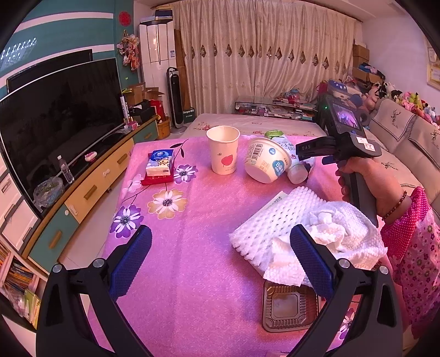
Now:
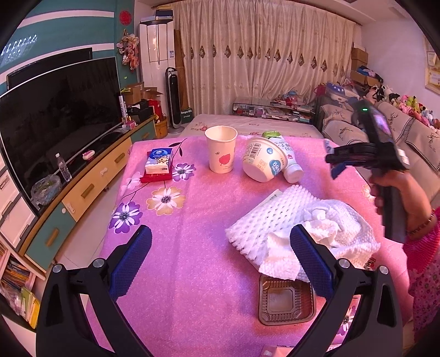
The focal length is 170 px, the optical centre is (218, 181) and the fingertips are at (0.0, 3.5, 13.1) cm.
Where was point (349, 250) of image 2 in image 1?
[356, 255]
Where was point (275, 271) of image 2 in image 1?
[280, 277]
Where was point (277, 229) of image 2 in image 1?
[282, 233]
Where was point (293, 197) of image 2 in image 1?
[299, 199]
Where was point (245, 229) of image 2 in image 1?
[250, 234]
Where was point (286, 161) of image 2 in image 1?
[290, 161]
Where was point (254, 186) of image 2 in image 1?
[258, 188]
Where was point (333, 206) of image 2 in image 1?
[339, 208]
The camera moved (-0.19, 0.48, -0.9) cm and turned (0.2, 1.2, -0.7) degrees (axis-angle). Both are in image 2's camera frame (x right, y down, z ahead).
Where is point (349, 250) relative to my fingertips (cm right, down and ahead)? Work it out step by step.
Same point in image 1: (356, 255)
Lens distortion: too large to triangulate
Depth by eye ≈ 13.5 cm
Right of the camera ≈ 14.7 cm
Down from the camera ≈ 7.8 cm
Offset = (right, down, depth) - fingertips = (14.7, 7.8, 13.5) - (0.0, 3.5, 13.1) = (14.7, 4.3, 0.4) cm
Between the fingers? no
